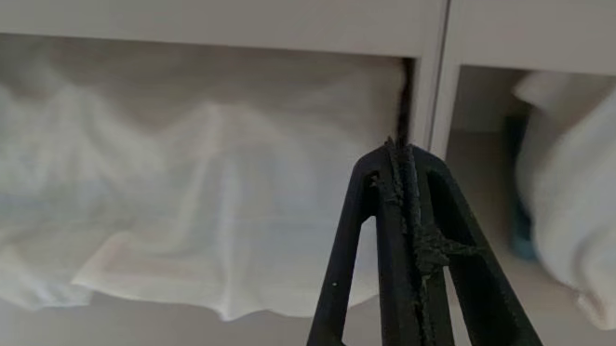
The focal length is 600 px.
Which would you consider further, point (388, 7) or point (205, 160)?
point (205, 160)

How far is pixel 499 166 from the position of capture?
0.926 metres

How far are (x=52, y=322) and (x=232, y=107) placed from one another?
0.506 meters

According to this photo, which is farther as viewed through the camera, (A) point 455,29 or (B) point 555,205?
(B) point 555,205

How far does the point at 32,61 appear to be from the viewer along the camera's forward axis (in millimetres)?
835

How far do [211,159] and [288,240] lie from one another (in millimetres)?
145

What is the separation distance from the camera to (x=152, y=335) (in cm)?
97.1

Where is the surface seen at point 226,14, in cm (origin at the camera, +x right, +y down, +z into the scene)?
(-6.5, -12.8, 50.7)

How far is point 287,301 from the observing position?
0.816 m

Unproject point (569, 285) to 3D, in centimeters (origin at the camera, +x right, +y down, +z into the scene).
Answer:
(34.8, 14.9, 78.5)

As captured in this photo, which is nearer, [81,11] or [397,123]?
[81,11]

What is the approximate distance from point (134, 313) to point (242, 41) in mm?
551

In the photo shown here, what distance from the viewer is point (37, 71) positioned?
824mm

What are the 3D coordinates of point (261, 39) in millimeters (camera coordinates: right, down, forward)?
(-37, -111, 519)

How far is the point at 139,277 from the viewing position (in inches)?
32.89

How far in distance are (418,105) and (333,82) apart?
0.235 m

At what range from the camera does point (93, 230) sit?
0.870 metres

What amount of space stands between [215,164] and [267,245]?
126mm

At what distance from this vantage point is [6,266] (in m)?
0.868

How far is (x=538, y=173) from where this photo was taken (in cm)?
73.2

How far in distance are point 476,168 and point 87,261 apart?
582mm
